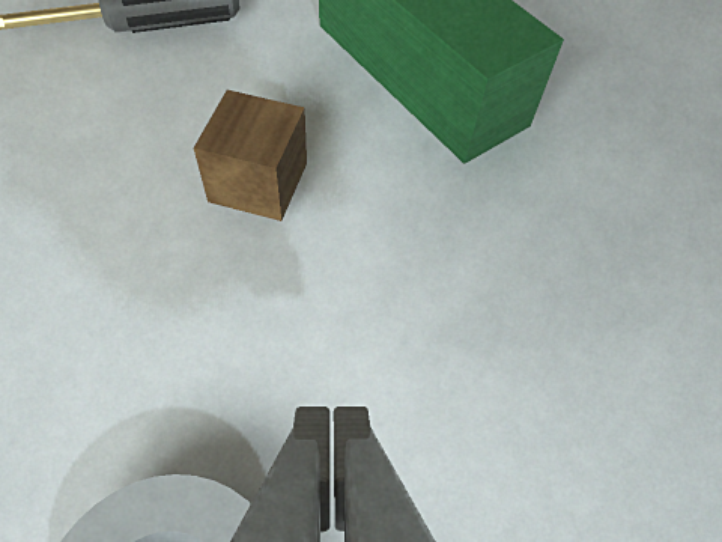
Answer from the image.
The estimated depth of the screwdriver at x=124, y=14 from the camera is 26.3 centimeters.
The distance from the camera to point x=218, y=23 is 28.3 centimeters.
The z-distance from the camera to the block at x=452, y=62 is 22.0 centimeters.
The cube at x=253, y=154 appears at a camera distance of 20.4 centimeters.
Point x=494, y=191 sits 23.8 centimeters from the camera.
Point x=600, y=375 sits 20.0 centimeters from the camera.
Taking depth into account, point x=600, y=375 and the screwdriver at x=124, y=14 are 23.7 centimeters apart.
